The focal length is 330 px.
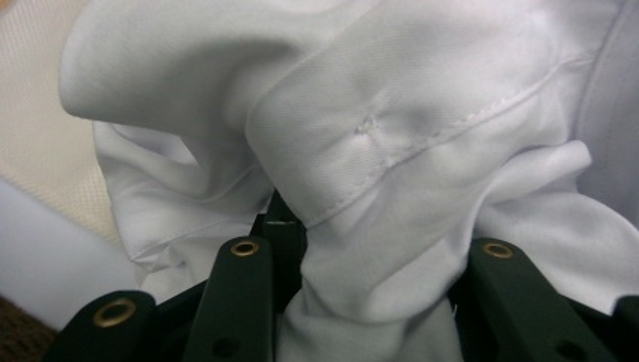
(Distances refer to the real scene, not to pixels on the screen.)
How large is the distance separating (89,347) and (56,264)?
0.283 metres

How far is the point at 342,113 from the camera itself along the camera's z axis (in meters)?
0.068

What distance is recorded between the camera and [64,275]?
0.262 m

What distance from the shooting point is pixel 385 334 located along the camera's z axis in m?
0.067

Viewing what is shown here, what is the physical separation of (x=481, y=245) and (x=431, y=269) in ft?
0.047

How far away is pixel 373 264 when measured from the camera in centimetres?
6.7

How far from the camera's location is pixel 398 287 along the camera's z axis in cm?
6.8

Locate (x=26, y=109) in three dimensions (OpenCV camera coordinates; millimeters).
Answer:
(-267, -65, 295)

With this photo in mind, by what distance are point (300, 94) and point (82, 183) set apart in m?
0.298

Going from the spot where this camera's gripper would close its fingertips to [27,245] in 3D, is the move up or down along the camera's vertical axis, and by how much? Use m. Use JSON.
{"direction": "down", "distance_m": 0.045}

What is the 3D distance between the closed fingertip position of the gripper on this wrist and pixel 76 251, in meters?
0.266

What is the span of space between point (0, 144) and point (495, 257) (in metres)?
0.385

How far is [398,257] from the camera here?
0.068 metres

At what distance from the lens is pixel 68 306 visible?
257mm

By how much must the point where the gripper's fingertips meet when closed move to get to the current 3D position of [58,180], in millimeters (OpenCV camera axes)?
(-237, -8, 168)

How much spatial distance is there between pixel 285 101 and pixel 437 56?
0.032 m

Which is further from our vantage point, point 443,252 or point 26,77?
point 26,77

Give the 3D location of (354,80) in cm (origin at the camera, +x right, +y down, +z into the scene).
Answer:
(0.7, -2.1, 6.7)

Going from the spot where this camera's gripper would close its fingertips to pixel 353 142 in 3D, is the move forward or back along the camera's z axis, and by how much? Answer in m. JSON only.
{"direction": "back", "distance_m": 0.045}

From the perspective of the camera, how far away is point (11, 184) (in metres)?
0.276

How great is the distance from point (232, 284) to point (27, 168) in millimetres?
324

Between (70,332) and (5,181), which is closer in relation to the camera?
(70,332)

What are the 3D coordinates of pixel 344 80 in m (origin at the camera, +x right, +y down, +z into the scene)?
(0.005, -0.021, 0.067)

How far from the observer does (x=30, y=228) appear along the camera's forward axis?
10.57 inches

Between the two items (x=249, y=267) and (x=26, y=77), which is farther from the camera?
(x=26, y=77)
